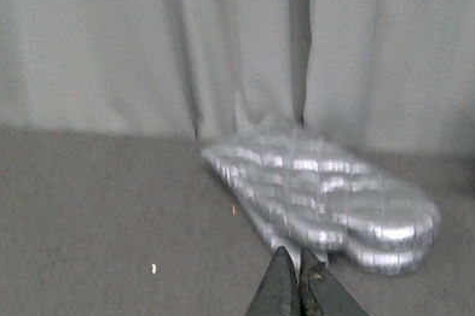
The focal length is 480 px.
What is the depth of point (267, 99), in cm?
64.7
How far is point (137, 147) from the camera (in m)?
0.669
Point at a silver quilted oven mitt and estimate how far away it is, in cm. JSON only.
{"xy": [308, 194], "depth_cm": 53.9}
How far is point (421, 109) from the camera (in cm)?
64.5
